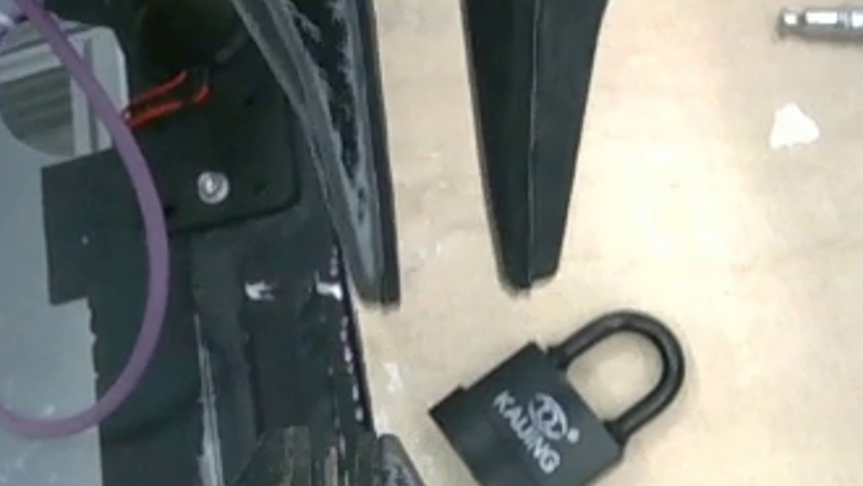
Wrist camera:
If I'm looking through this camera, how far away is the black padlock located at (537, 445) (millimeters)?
Approximately 395 millimeters
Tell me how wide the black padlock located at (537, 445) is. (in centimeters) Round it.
Approximately 5 centimeters
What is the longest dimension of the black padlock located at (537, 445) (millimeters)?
Approximately 88 millimeters
